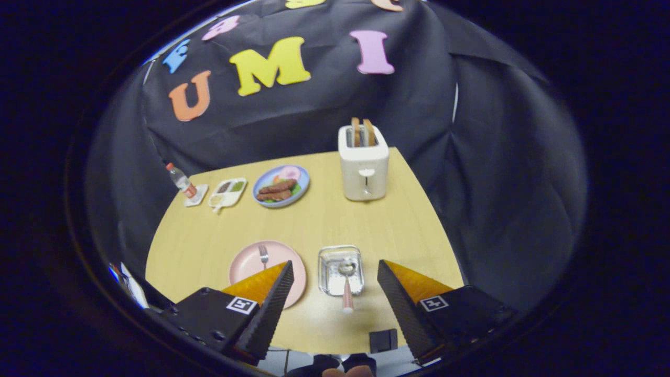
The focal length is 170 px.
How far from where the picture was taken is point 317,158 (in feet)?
2.32

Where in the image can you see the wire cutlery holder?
(341,269)

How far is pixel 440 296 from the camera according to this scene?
0.06 m

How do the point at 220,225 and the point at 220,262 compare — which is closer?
the point at 220,262

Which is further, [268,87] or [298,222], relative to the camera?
[268,87]

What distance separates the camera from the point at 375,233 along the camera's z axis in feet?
1.33

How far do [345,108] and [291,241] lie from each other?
64.2 cm

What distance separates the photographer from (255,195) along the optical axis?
52.0 centimetres

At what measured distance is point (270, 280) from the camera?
0.314 ft

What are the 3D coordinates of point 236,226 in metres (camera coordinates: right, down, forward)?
(-0.313, 0.134, 0.455)

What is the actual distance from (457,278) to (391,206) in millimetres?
304

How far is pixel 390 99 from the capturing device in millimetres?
637

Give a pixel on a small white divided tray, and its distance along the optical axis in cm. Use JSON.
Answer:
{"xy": [227, 193], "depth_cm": 55.0}

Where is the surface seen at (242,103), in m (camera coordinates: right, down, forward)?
(-0.429, -0.455, 0.596)

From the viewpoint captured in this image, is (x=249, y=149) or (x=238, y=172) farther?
(x=249, y=149)

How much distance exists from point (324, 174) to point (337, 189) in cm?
9.8

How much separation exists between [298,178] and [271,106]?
1.359ft

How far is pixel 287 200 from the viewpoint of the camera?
0.48m

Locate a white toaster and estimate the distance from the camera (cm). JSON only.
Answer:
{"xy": [364, 163], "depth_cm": 38.9}

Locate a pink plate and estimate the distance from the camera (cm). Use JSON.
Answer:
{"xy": [245, 265], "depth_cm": 34.2}

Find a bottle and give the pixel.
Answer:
(182, 183)

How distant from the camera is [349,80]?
57.2 centimetres

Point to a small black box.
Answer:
(383, 341)
